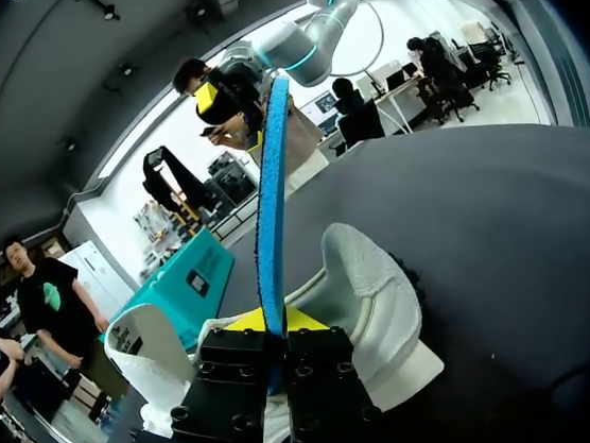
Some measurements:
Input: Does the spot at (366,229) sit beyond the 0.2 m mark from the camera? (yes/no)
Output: Yes
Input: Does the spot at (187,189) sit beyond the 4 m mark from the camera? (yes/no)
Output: No
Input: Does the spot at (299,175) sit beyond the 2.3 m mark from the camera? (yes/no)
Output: No
